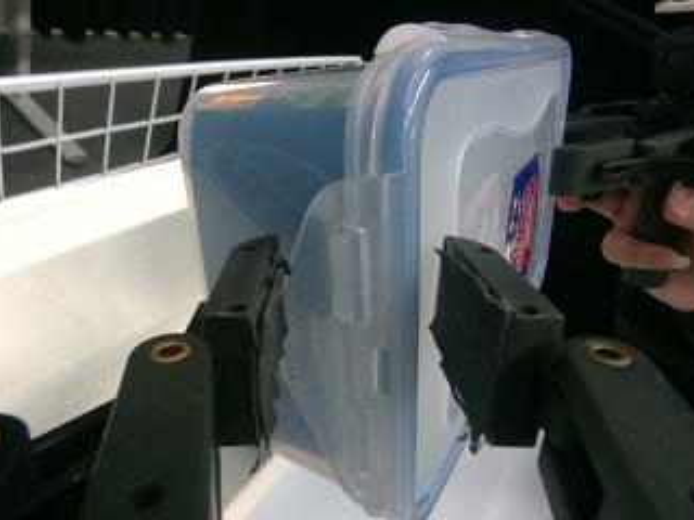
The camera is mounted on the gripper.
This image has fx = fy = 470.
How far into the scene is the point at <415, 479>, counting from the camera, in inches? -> 5 in.
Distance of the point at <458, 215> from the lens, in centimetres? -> 17 cm.
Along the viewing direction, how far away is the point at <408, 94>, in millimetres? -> 96 mm.
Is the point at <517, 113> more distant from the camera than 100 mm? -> Yep.
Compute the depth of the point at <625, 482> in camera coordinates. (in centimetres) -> 5 cm.
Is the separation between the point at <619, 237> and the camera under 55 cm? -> Yep.
